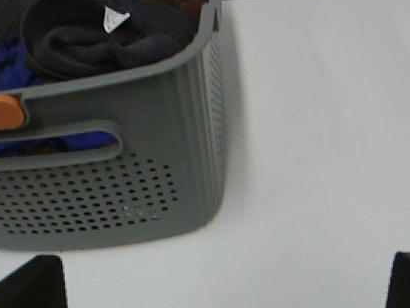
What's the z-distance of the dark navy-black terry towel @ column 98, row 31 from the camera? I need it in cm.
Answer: ~48.7 centimeters
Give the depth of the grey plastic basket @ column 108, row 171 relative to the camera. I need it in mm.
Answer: ~374 millimeters
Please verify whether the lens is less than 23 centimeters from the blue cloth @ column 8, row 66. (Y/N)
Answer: N
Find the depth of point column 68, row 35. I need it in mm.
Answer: ~482 millimeters
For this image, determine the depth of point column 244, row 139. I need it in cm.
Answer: ~53.2 centimeters
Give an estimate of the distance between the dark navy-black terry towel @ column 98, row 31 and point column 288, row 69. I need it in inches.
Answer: ~9.3 inches
